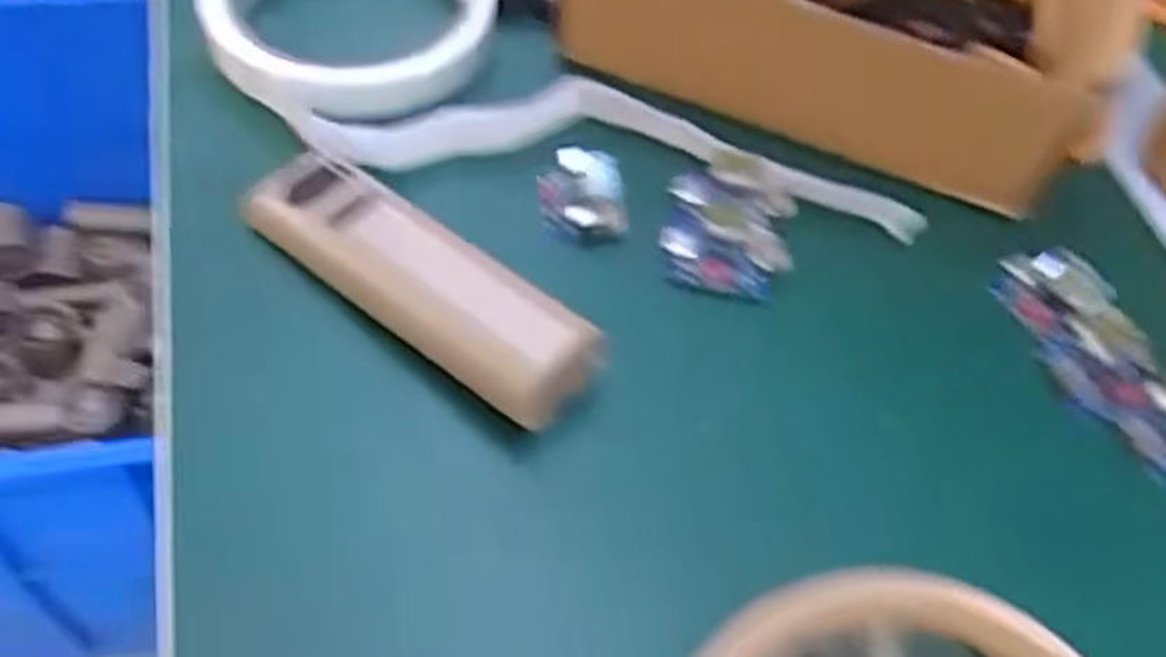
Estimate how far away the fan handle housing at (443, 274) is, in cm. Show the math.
Edges: (261, 179), (583, 392)
Real span ≈ 10.4 cm
Span in the image = √((583 − 261)² + (392 − 179)²) = 386 px
Focal length ≈ 1040 px
Distance from the camera = focal length × real span / span in the image = 1040 × 10.4 / 386 = 28.0 cm
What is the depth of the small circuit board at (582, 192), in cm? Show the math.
Edges: (580, 146), (580, 238)
Real span ≈ 2.7 cm
Span in the image = 238 − 146 = 92 px
Distance from the camera = focal length × real span / span in the image = 1040 × 2.7 / 92 = 30.5 cm
